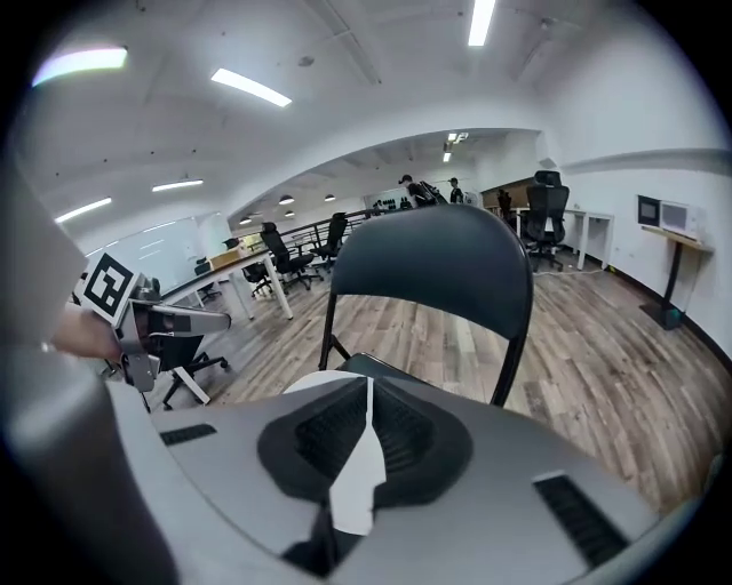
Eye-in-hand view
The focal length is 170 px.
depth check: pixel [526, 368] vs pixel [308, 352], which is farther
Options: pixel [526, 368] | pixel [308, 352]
pixel [308, 352]
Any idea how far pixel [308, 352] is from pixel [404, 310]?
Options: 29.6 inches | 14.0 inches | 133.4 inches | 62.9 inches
29.6 inches
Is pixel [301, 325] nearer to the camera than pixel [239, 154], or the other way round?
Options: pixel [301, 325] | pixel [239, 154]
pixel [301, 325]
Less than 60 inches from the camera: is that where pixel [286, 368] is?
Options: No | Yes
Yes
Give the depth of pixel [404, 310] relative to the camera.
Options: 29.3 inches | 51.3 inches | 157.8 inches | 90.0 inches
51.3 inches
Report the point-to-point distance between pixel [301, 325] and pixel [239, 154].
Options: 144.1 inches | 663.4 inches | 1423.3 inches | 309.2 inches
144.1 inches
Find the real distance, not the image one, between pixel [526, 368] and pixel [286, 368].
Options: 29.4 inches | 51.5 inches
51.5 inches
